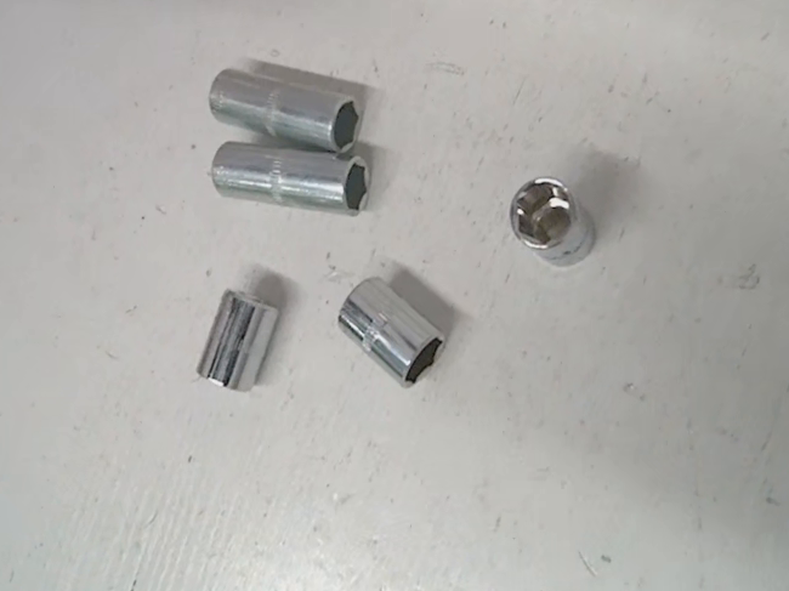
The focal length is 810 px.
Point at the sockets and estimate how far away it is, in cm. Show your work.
Pixel: (289, 152)
Edges: (210, 168), (366, 186)
Span in the image = √((366 − 210)² + (186 − 168)²) = 157 px
Physical span ≈ 4.8 cm
Distance from the camera = focal length × physical span / span in the image = 810 × 4.8 / 157 = 24.8 cm
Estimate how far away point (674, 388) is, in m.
0.194
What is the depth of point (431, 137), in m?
0.231
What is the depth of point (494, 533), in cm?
20.5
